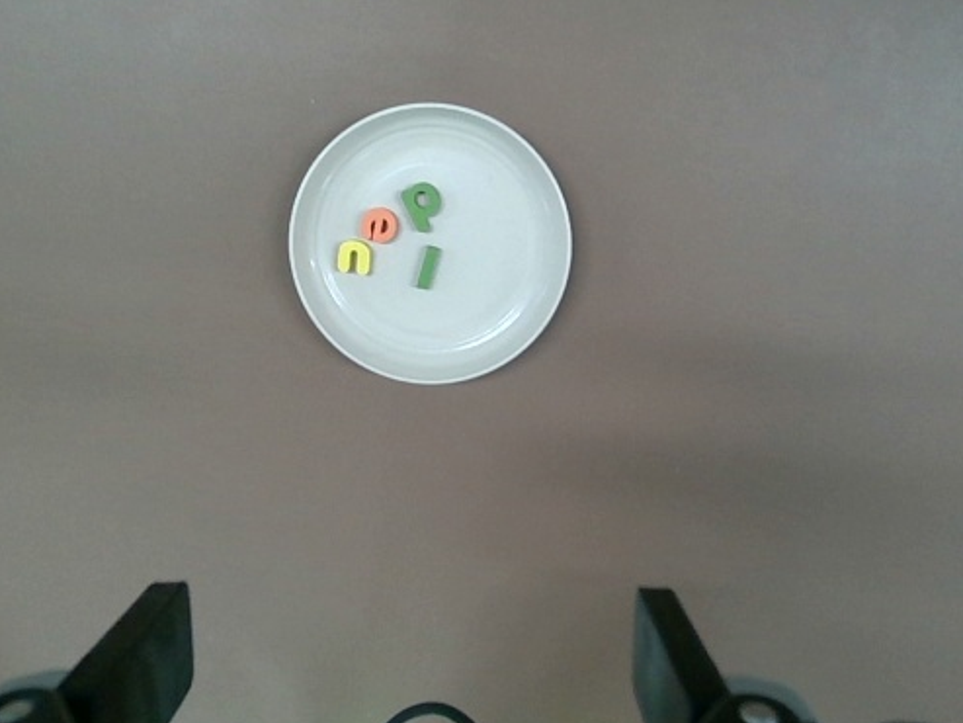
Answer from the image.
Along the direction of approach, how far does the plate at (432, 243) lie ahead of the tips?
Approx. 0.397 metres

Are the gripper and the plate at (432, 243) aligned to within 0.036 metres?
Nope

